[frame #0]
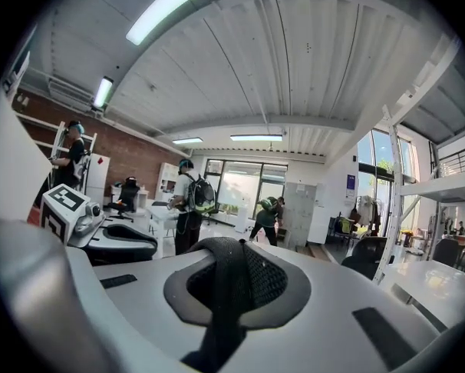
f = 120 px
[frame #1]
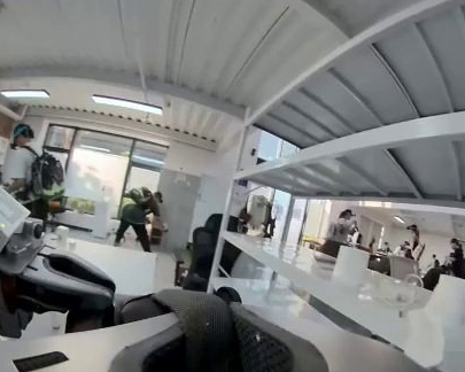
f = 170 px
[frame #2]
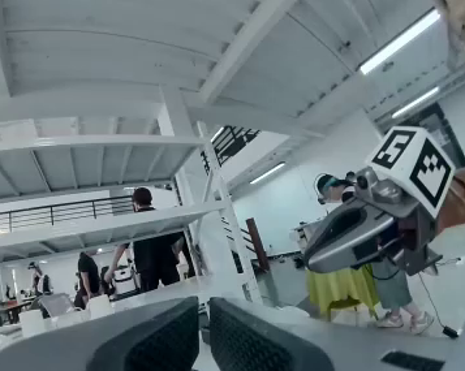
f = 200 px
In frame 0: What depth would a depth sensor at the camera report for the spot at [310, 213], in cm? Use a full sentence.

Along the camera's viewing axis, the spot at [310, 213] is 281 cm out.

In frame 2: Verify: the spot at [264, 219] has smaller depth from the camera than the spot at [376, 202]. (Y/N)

N

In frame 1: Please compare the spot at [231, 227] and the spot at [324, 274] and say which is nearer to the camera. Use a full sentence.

Between the spot at [231, 227] and the spot at [324, 274], the one that comes first in depth is the spot at [324, 274].

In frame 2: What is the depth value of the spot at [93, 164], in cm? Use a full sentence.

The image puts the spot at [93, 164] at a depth of 99 cm.

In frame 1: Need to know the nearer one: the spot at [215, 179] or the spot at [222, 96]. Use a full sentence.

Between the spot at [215, 179] and the spot at [222, 96], the one closer to the camera is the spot at [222, 96].

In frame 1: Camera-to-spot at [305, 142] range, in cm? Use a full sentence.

The distance from the camera to the spot at [305, 142] is 143 cm.

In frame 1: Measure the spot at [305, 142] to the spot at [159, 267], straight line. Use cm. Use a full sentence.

In the real scene, the spot at [305, 142] and the spot at [159, 267] are separated by 306 cm, point to point.

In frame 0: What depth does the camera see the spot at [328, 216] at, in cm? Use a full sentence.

Relative to the camera, the spot at [328, 216] sits at a depth of 259 cm.

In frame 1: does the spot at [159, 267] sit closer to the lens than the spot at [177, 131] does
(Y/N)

Y

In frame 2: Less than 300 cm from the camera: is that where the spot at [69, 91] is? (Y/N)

Y

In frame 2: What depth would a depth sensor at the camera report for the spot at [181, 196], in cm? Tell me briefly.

The depth of the spot at [181, 196] is 160 cm.

